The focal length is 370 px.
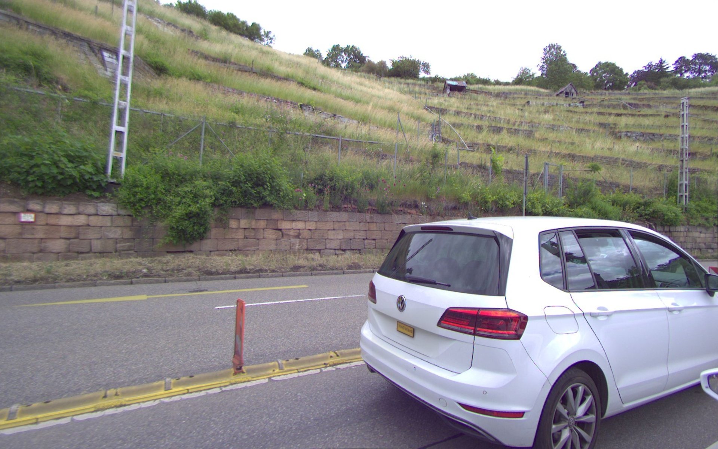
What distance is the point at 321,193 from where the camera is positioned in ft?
40.2

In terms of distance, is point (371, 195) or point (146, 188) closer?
point (146, 188)

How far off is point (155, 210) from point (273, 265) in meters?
3.26

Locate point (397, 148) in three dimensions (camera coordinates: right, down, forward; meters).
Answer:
(1.86, -3.92, 19.06)

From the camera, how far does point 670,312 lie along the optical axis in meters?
2.83

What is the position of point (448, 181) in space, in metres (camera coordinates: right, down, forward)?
(3.68, -1.86, 15.56)

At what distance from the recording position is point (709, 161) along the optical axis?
3011 cm

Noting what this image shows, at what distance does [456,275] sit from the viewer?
1983mm

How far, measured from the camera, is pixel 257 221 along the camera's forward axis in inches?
419

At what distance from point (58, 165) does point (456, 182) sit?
12892 millimetres

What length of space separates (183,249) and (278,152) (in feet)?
20.5

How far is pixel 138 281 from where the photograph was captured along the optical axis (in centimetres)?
842

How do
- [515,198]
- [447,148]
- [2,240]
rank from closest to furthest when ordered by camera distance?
[2,240] → [515,198] → [447,148]

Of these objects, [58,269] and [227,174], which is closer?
[58,269]

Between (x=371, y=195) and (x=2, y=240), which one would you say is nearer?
(x=2, y=240)

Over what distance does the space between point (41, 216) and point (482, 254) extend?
9.89 meters

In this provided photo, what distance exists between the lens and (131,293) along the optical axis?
24.2 feet

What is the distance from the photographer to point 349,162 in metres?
14.4

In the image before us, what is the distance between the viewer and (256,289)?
8039 millimetres

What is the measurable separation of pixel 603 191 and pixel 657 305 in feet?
66.2

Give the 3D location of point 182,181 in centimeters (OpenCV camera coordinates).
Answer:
(-482, -118, 990)

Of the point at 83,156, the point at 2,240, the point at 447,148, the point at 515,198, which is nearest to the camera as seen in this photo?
the point at 2,240

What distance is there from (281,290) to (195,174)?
4.48 m
